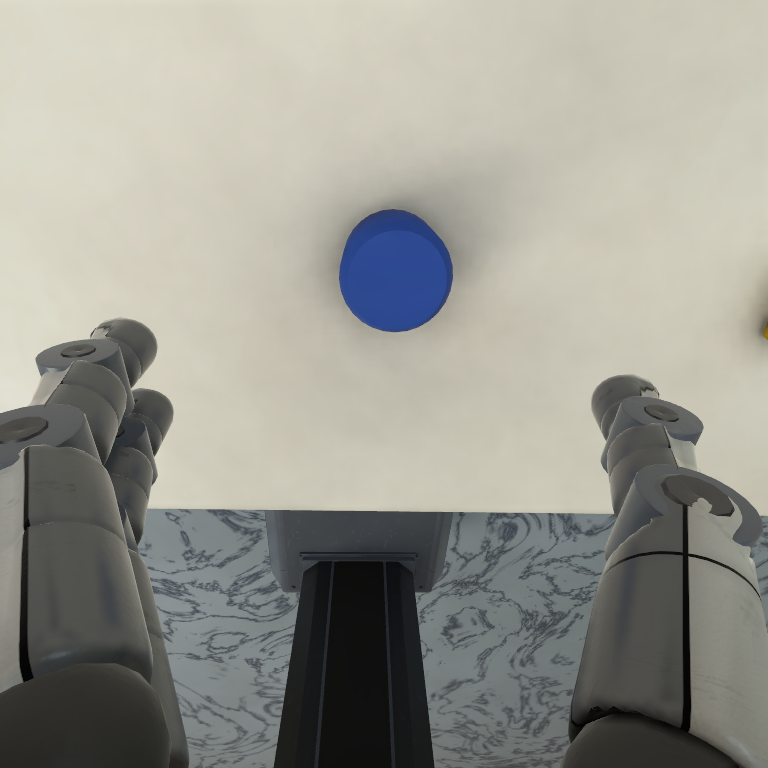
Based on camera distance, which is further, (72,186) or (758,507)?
(758,507)

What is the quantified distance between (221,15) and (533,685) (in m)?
2.376

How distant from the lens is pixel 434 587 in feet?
4.972

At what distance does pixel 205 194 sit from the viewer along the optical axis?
0.202 m

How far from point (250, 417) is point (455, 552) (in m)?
1.335

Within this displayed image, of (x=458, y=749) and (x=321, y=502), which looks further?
(x=458, y=749)

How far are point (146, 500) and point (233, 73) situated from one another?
182mm

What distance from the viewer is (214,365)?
0.246 meters

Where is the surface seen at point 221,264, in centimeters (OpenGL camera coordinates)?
(-8.5, 6.3, -21.8)

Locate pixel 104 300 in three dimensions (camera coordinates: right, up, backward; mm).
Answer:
(-151, 45, -225)

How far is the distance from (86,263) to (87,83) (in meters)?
0.080

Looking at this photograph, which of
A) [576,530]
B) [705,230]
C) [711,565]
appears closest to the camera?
[711,565]

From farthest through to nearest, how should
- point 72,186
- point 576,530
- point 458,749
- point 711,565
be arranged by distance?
1. point 458,749
2. point 576,530
3. point 72,186
4. point 711,565

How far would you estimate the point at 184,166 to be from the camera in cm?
19.6

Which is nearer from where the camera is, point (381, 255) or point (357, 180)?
point (381, 255)

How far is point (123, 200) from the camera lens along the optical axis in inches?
7.96

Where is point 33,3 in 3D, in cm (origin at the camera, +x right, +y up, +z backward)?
(-14.1, 15.3, -16.7)

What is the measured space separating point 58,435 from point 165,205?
0.176 m

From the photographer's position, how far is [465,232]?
0.215 meters

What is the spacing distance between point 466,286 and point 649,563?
183mm

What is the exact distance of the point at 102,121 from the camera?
0.187 m

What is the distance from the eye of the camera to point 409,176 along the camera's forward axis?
202 mm

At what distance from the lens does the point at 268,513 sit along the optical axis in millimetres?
1028
